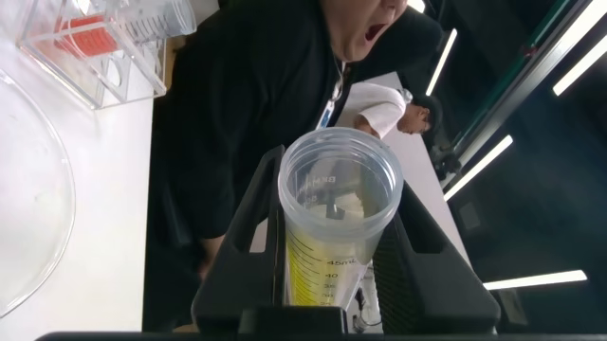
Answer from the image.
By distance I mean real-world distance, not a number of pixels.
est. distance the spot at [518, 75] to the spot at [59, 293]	3.51 m.
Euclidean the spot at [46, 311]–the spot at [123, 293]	0.08 m.
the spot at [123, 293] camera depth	0.28 m.
